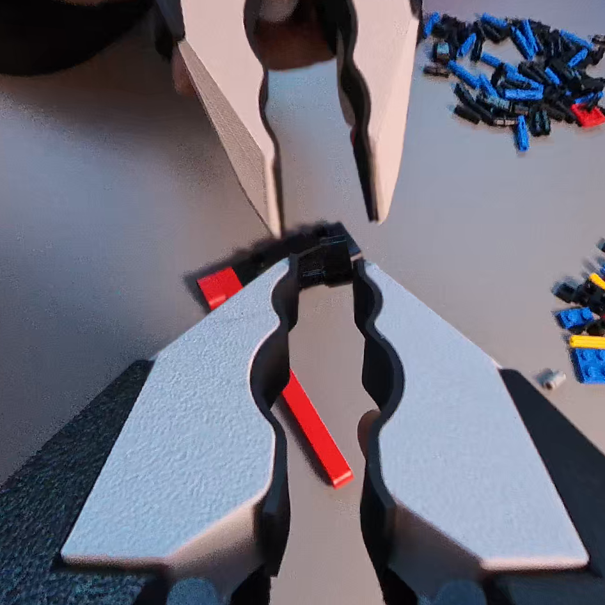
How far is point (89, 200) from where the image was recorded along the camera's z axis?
0.801 ft

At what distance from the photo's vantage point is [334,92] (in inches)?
11.65

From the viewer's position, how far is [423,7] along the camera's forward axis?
0.34 meters

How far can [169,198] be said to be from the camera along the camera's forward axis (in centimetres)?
24.9

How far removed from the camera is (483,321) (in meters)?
0.23

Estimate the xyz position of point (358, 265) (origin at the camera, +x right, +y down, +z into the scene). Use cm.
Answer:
(1.5, -0.9, 13.1)

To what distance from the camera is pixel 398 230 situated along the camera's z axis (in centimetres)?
25.3

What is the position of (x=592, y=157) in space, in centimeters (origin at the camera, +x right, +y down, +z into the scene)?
(17.0, -8.5, 29.2)

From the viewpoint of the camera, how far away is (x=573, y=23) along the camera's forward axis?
0.35m

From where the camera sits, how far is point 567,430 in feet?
0.26

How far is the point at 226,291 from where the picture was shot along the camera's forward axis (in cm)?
22.0

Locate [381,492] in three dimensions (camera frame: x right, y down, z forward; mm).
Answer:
(11, 27, 71)
